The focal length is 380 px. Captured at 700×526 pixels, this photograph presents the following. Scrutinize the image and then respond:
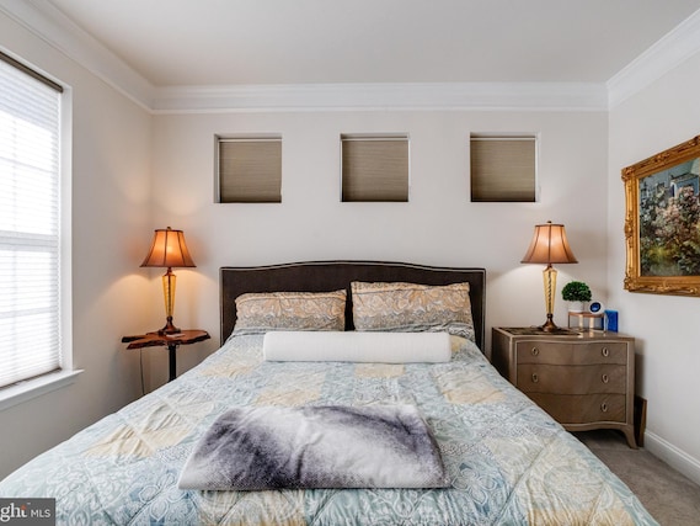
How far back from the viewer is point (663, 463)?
2.31m

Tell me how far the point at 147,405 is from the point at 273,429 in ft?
2.20

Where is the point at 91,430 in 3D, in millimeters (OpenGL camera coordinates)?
(-871, -566, -1328)

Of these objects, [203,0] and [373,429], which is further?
[203,0]

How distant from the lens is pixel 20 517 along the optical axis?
0.97 metres

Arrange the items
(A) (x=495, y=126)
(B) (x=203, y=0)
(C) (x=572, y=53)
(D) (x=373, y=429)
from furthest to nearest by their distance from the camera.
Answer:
(A) (x=495, y=126) > (C) (x=572, y=53) > (B) (x=203, y=0) > (D) (x=373, y=429)

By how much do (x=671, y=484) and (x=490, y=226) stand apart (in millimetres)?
1913

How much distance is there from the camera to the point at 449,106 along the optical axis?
2.99 metres

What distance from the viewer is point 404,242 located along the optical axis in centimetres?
302

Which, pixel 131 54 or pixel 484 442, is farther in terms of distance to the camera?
pixel 131 54

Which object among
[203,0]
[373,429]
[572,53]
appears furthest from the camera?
[572,53]

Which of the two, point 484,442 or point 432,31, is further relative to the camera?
point 432,31

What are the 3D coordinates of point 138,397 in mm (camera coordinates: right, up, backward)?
(-1642, -1045, -3044)

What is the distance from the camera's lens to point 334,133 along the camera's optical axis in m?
3.07

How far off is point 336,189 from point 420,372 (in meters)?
1.66

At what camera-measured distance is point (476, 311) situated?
289cm

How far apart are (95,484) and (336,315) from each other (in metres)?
1.76

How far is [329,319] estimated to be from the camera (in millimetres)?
2628

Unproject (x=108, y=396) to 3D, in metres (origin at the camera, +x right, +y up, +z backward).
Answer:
(-1.65, -0.91, -2.69)

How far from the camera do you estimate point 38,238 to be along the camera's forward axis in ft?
7.26

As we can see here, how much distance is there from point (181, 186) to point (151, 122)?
58 centimetres

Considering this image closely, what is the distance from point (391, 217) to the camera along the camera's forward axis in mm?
3036

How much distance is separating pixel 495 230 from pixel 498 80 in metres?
1.15
